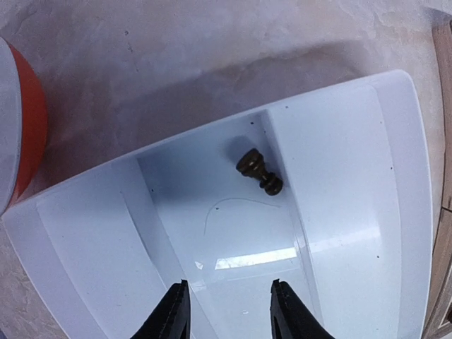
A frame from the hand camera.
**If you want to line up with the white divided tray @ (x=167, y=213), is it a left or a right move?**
Left

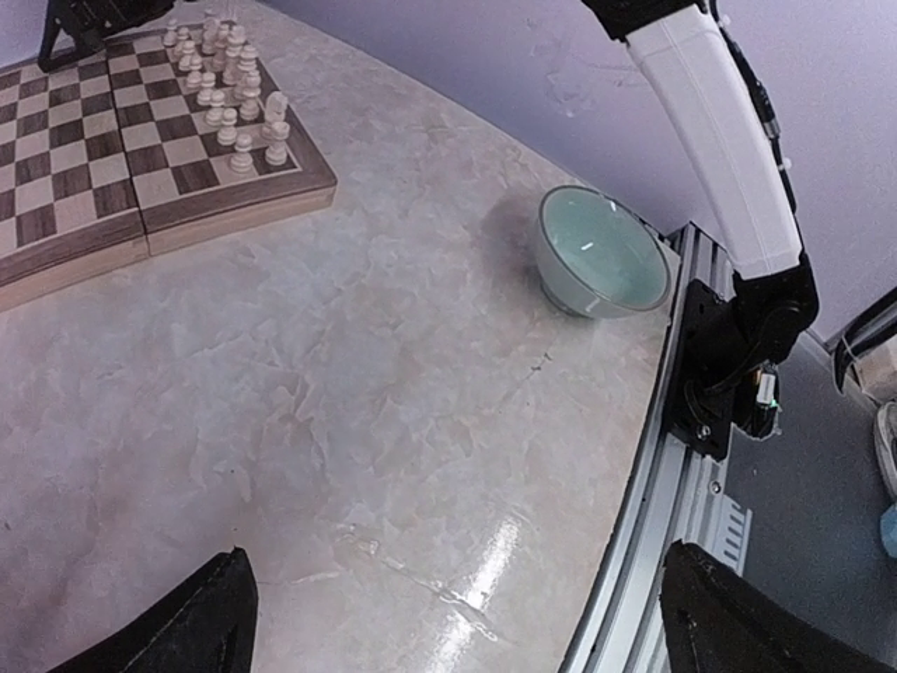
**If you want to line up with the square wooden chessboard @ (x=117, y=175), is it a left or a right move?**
Left

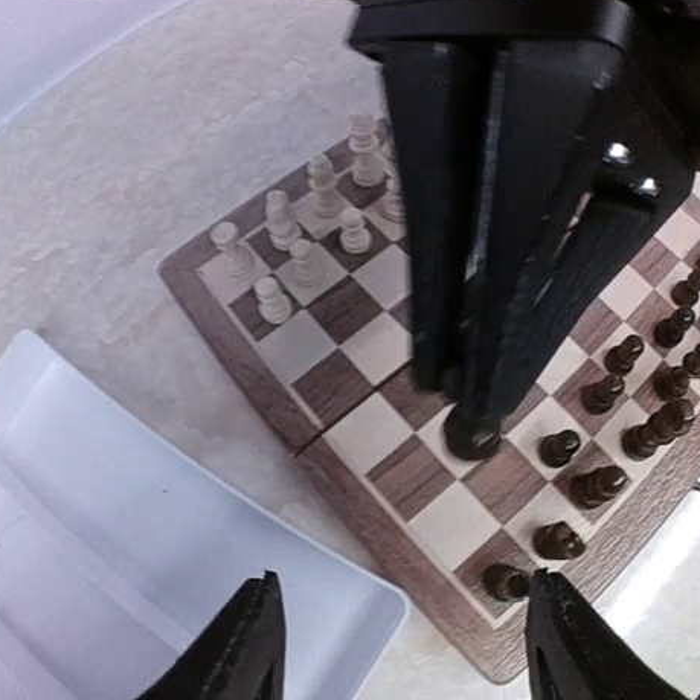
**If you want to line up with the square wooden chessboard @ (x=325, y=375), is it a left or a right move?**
Left

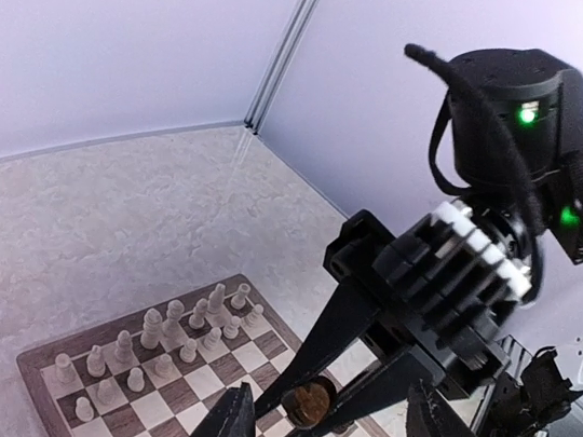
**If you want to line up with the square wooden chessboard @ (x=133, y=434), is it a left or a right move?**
Left

